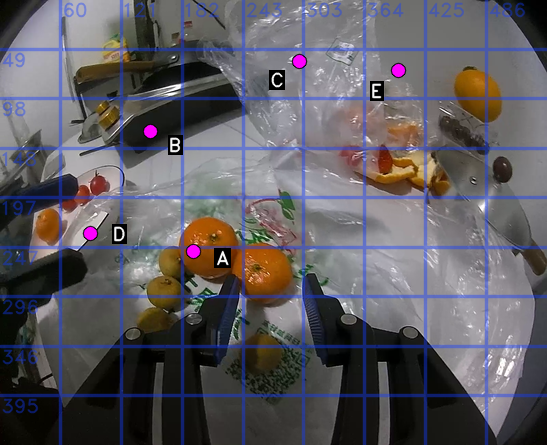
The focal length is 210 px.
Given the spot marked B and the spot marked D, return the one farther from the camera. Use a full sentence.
Comparing how far the spot marked B and the spot marked D are from the camera, the farther is the spot marked B.
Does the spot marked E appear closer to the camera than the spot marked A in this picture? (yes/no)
No
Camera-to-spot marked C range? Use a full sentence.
From where the picture was taken, the spot marked C is about 7.5 in away.
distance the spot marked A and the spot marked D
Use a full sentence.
In the real scene, the spot marked A and the spot marked D are separated by 4.6 in, point to point.
